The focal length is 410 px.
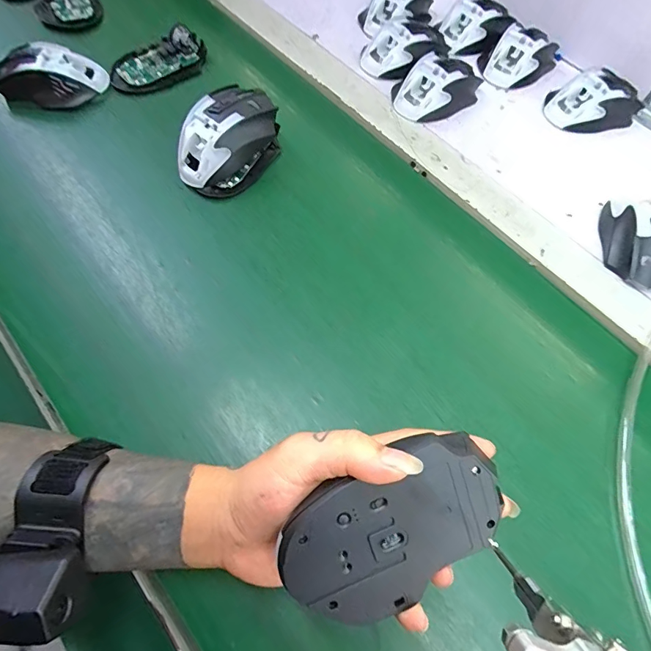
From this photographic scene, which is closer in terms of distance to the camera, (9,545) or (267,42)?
(9,545)

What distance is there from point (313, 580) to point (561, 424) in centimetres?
23.2

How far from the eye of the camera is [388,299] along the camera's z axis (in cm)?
36.4

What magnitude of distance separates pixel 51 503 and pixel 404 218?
0.35 m

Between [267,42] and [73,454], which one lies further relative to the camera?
[267,42]

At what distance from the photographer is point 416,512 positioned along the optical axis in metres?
0.20

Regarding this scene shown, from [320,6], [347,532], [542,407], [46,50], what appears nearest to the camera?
[347,532]

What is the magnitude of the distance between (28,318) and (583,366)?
47.1 cm

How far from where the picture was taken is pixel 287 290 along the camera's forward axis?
1.208 feet

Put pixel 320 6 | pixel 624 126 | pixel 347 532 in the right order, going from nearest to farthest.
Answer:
1. pixel 347 532
2. pixel 624 126
3. pixel 320 6

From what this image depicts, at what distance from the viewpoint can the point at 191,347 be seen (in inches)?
13.44

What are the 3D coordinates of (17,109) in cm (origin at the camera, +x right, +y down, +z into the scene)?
(-33.8, -23.7, 45.0)

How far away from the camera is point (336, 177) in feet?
1.39

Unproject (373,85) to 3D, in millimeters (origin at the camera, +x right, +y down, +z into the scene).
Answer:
(58, -288, 491)

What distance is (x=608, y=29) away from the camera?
0.48 meters

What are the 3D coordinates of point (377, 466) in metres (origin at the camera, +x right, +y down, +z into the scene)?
(0.023, 0.063, 0.182)

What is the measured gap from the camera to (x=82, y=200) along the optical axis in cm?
40.9

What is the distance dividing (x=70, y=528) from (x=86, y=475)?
26mm

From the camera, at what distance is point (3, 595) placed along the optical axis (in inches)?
7.00

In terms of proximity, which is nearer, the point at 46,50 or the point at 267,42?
the point at 46,50

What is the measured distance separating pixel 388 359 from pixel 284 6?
1.683ft

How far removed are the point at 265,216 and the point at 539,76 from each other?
0.40 meters

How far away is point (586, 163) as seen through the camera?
45.7cm
